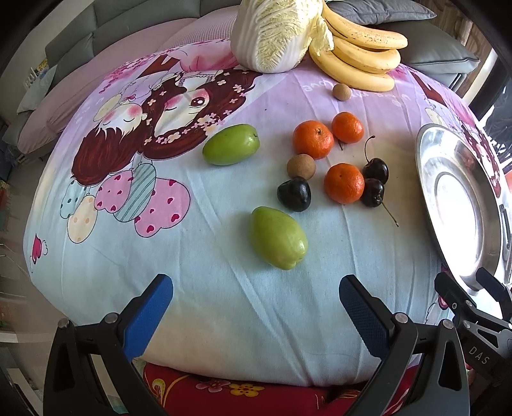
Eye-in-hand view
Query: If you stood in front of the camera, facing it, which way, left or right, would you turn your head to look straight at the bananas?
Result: left
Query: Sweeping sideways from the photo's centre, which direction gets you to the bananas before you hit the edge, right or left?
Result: right
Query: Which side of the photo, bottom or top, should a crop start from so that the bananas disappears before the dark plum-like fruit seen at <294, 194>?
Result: top
